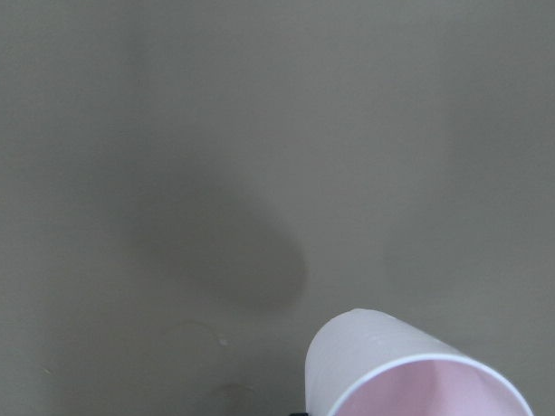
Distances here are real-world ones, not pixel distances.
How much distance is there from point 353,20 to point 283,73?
0.058 m

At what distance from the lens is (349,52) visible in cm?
27.5

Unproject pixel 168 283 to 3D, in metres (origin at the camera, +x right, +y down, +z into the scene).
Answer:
(-0.070, 0.049, 0.271)

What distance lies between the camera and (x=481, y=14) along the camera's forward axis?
282 mm

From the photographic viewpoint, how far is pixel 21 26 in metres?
0.256

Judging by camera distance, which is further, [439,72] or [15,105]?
[439,72]

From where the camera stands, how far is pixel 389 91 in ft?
0.914

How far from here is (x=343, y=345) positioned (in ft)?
0.637

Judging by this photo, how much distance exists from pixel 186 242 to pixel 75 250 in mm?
68

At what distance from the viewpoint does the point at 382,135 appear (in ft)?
0.917

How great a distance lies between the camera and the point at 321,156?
0.276m

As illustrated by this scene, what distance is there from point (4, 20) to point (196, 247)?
0.179m

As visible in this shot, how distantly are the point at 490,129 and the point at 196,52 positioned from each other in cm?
20.2

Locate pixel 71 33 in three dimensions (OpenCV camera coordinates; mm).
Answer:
(-126, -107, 259)

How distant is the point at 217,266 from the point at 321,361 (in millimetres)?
106

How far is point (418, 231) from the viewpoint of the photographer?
0.284m

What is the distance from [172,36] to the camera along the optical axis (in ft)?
0.868

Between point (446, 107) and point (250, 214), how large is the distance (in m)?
0.150

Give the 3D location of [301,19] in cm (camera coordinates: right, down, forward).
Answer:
(1.5, -12.1, 27.1)
